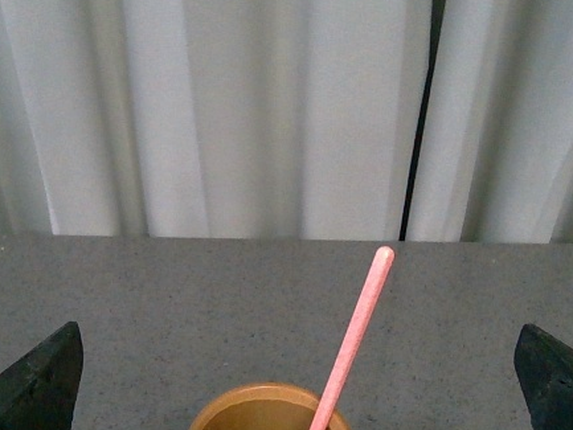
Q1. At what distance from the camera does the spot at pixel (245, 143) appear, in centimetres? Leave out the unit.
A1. 61.3

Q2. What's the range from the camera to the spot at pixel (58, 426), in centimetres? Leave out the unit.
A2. 8.6

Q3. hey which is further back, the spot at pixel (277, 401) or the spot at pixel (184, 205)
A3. spot at pixel (184, 205)

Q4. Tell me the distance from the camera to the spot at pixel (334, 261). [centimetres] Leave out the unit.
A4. 62.9

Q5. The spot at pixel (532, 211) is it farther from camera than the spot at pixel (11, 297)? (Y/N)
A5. Y.

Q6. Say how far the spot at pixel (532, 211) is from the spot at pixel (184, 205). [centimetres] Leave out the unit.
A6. 41.9

